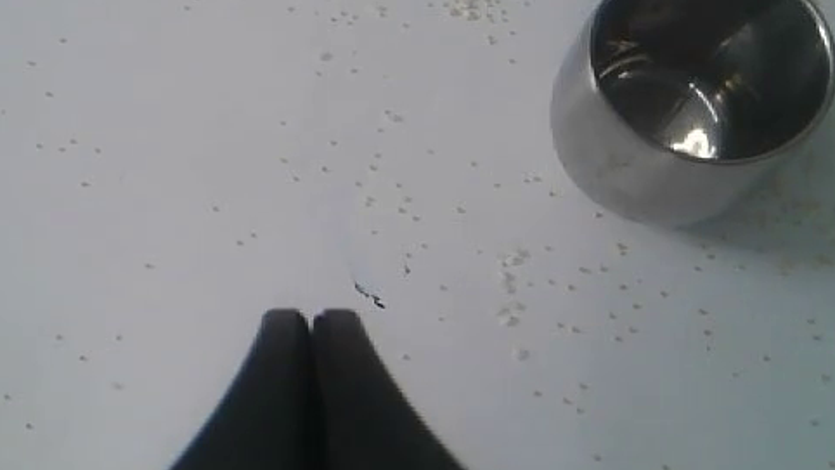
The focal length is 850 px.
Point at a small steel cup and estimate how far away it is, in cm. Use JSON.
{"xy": [702, 70], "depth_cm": 30.1}
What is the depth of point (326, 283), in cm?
31.3
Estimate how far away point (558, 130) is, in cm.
29.0
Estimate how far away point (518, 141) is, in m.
0.325
